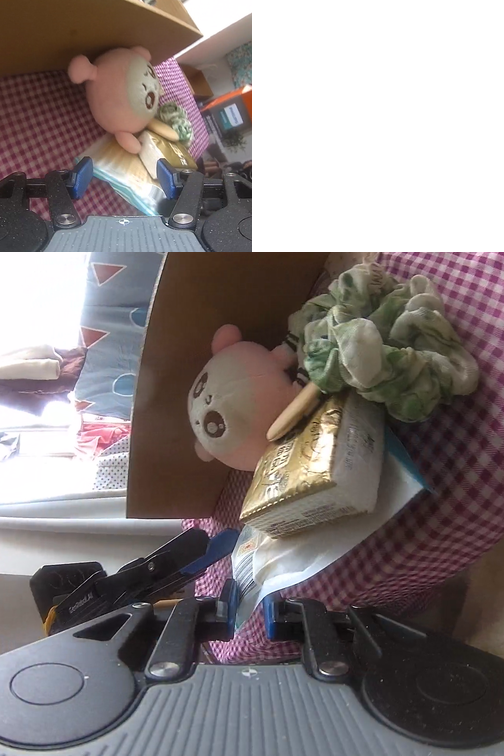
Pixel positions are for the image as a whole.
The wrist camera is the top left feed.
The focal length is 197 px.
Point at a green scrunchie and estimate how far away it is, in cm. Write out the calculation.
Position in the image: (173, 118)
Endpoints: (161, 105), (193, 136)
Size in pixels = √((193 − 161)² + (136 − 105)²) = 45 px
Actual size ≈ 6.8 cm
Distance = focal length × actual size ÷ size in pixels = 197 × 6.8 ÷ 45 = 29.8 cm
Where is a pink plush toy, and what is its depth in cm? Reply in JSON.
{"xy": [121, 95], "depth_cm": 18.9}
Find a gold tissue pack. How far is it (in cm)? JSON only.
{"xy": [166, 153], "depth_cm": 21.4}
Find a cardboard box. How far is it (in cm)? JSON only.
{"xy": [18, 21], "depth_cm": 10.6}
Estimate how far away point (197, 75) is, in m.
1.320
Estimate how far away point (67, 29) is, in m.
0.142
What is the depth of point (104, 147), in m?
0.207
